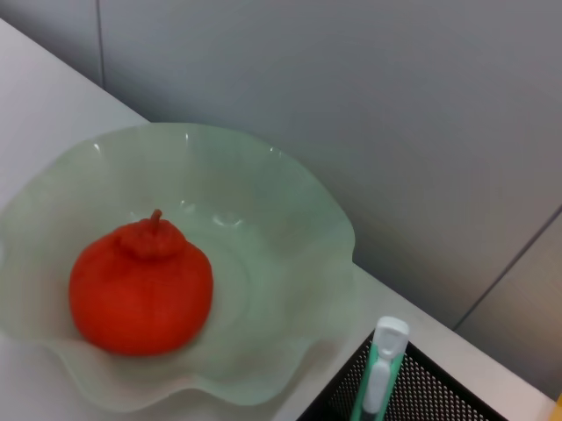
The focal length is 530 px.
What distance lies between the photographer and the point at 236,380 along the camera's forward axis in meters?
0.297

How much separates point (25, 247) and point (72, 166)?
0.063 meters

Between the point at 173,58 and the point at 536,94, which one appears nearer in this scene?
the point at 536,94

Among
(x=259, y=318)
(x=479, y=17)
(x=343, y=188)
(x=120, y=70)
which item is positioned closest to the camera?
(x=479, y=17)

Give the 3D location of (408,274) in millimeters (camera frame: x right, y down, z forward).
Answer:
(98, 50, 430)

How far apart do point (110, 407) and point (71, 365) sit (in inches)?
1.16

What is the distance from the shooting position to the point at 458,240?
0.384 meters

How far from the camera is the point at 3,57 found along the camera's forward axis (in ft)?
1.601

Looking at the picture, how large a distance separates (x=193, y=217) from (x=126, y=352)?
127 millimetres

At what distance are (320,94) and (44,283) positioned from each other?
219 millimetres

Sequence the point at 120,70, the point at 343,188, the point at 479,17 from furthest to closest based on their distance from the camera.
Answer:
the point at 120,70
the point at 343,188
the point at 479,17

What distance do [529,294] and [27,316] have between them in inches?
12.57

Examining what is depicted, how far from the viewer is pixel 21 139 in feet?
1.409

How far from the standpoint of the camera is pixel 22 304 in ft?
0.952

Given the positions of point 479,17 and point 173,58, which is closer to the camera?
point 479,17

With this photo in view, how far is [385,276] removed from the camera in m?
0.446

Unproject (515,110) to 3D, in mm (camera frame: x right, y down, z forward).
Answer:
(130, -58, 307)

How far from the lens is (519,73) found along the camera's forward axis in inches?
11.56

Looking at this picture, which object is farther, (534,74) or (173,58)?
(173,58)

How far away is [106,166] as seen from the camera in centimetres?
36.9

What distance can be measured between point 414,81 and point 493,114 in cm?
5.1

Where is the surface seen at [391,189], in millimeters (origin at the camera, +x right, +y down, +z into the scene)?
(77, -17, 392)

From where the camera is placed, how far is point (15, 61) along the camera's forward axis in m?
0.488
